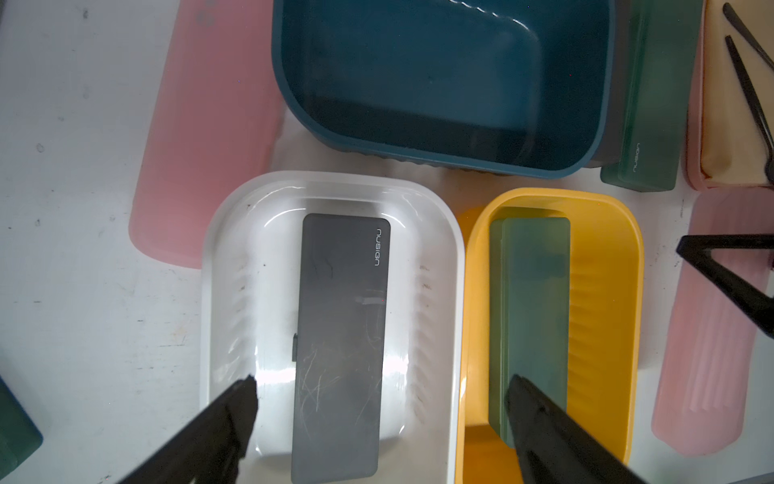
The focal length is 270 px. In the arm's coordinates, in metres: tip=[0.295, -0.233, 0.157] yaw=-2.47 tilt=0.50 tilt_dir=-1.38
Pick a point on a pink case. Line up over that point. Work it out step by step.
Pink case: at (219, 103)
Going straight down, the gripper lands at: (344, 301)
Offset right in the image ≈ -0.088 m
Offset up in the image ≈ 0.137 m
Image right, in the arm's axes = (cos(yaw), sin(yaw)) = (cos(-2.47), sin(-2.47)) = (-0.783, -0.622)
Image up, in the arm's axes = (-sin(yaw), cos(yaw)) = (0.622, -0.783)
Move = offset right × image right + offset up × image up = -0.088 × (-0.783, -0.622) + 0.137 × (0.622, -0.783) = (0.154, -0.053) m
Goal = tip + move = (0.295, -0.233) + (0.154, -0.053) = (0.449, -0.286) m
Length of the move = √(0.154² + (-0.053)²) = 0.163 m
Lined up before moving (within 0.02 m)? 0.163 ≥ 0.02, so no
